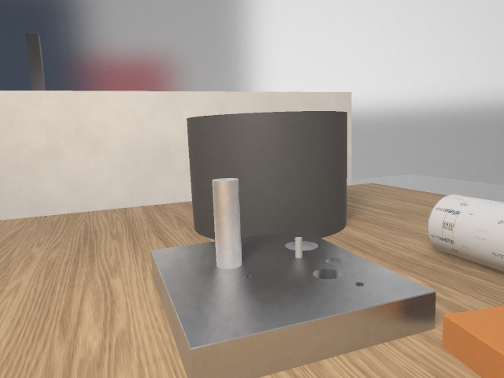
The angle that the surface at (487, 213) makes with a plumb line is 49°.
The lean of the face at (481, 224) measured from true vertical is 27°.
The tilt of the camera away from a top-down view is 82°.
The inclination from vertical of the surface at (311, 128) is 0°.
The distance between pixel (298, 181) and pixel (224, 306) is 20.7 centimetres.
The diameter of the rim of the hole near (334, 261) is 1.2 centimetres.
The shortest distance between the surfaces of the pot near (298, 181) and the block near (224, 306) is 3.3 centimetres.
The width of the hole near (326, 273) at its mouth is 1.8 centimetres.
